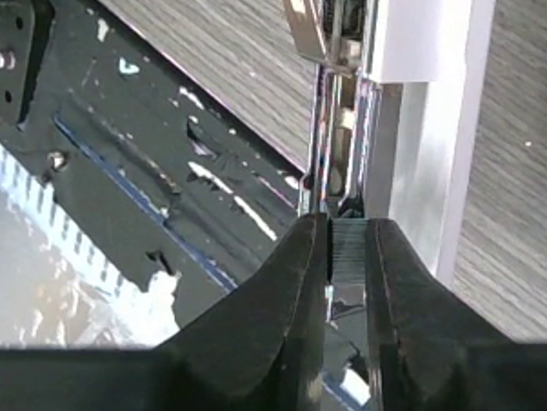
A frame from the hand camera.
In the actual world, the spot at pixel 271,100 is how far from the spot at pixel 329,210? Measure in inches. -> 4.4
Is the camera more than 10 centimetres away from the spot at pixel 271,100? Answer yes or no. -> Yes.
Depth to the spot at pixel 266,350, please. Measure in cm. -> 8.2
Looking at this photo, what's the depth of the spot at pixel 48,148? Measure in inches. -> 13.9
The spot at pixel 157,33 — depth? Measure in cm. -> 28.4
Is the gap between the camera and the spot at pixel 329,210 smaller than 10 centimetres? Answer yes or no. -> No.
